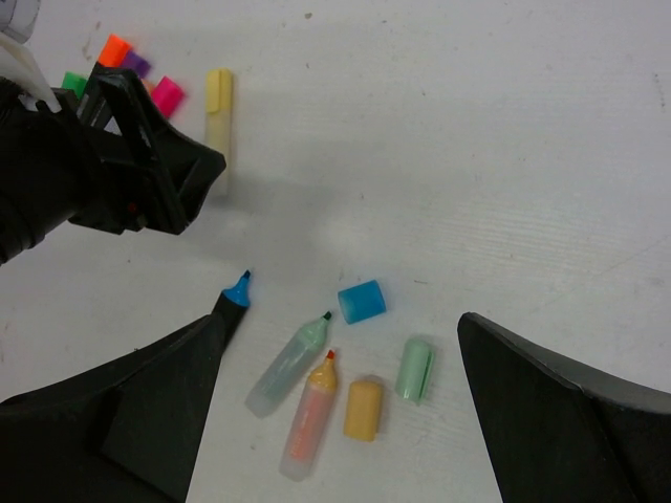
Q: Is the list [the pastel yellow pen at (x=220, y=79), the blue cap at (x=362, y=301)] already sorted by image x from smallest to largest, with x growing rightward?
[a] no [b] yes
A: [b] yes
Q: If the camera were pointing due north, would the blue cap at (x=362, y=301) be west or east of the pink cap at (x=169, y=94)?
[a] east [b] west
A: [a] east
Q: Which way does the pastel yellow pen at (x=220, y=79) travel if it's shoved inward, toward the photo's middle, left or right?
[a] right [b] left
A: [a] right
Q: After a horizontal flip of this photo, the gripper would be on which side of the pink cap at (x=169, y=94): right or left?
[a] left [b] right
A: [a] left
